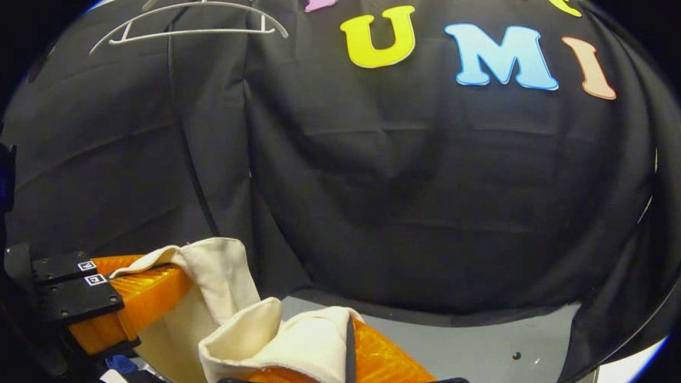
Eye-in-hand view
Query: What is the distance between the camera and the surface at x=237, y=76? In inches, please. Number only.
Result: 35.4
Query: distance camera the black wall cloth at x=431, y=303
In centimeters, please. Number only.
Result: 84.4
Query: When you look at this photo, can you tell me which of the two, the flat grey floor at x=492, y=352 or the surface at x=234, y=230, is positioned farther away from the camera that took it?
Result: surface at x=234, y=230
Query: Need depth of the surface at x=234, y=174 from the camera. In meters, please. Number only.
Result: 0.964
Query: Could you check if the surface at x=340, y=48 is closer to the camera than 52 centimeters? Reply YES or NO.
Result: NO.
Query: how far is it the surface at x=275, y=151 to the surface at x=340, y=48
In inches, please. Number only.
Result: 19.8
